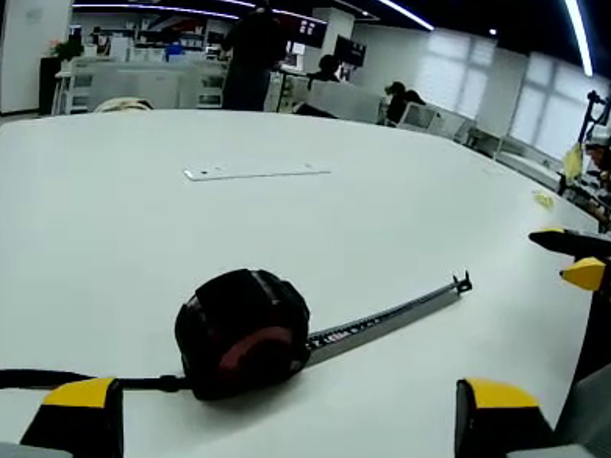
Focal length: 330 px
camera distance the point at x=308, y=174 minus the point at x=421, y=372 = 15.6 inches.
front-most of the point at x=355, y=433, the point at x=555, y=341 = The point at x=355, y=433.
the tape measure located at x=242, y=333 z-depth = 6.8 inches.
the point at x=424, y=44 distance from lens = 220.7 inches.
distant one of the point at x=483, y=108, the point at x=410, y=282 = The point at x=483, y=108.
real distance the tape measure located at x=242, y=333 to the point at x=483, y=108 = 239.2 inches.
